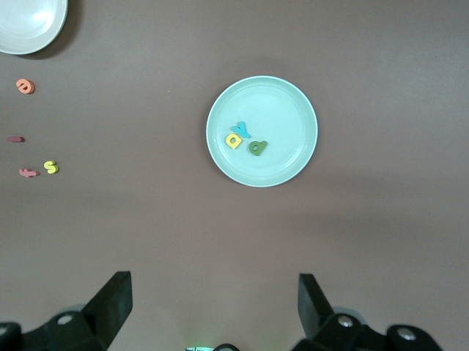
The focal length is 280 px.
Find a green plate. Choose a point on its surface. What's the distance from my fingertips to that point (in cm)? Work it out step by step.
Where the fingertips would meet: pixel (217, 279), depth ≈ 16.4 cm
Green plate: pixel (282, 116), depth ≈ 51.6 cm
Forward = object depth - fingertip depth = 51.6 - 16.4 = 35.2 cm
Right of the fingertips ≈ 9.5 cm
Down from the fingertips ≈ -16.9 cm
Distance = √(forward² + right² + down²) = √(35.2² + 9.5² + (-16.9)²) = 40.2 cm
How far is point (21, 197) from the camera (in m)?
0.581
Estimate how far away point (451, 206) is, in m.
0.553
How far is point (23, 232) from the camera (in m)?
0.601
